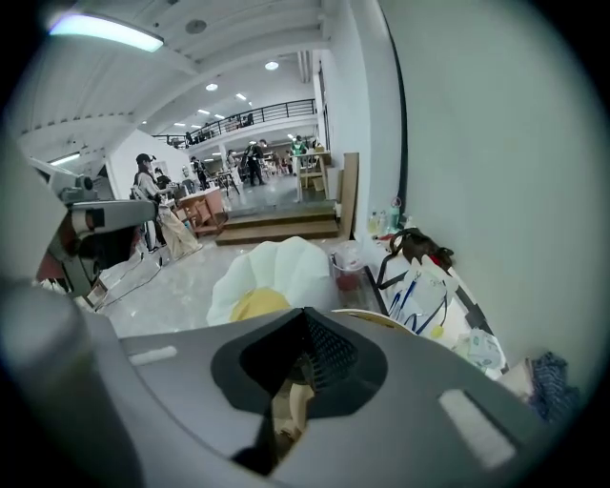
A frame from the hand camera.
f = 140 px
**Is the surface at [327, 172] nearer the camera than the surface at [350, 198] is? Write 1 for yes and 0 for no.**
0

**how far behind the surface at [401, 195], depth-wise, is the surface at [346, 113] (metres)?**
0.251 meters

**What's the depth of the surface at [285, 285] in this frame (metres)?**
0.932 meters

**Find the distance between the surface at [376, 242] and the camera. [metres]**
0.979 meters

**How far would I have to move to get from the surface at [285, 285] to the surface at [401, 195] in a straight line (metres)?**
1.083 meters

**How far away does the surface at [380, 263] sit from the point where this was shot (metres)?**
0.926 meters

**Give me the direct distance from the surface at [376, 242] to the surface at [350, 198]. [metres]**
0.714 meters

